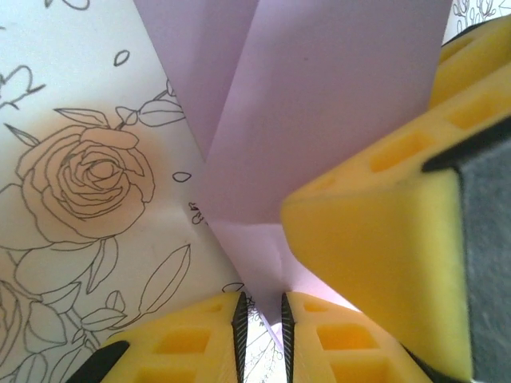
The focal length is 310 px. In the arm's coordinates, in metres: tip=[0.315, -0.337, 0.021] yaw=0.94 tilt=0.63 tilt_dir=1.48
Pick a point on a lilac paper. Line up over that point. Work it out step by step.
Lilac paper: at (334, 72)
Spot straight below the gripper: (262, 304)
Gap right in the picture ≈ 0.009 m
Gap up in the picture ≈ 0.064 m
Picture right, in the arm's axes = (cos(yaw), sin(yaw)) = (cos(0.94), sin(0.94)) = (0.590, 0.808)
Picture up, in the arm's axes = (-sin(yaw), cos(yaw)) = (-0.808, 0.590)
Move = gap right × picture right + gap up × picture up = 0.009 × (0.590, 0.808) + 0.064 × (-0.808, 0.590) = (-0.046, 0.045) m
Target = tip + move = (0.315, -0.337) + (-0.046, 0.045) = (0.269, -0.292) m
Distance to move = √((-0.046)² + 0.045²) = 0.064 m
Lined up already (within 0.02 m)? 0.064 ≥ 0.02, so no
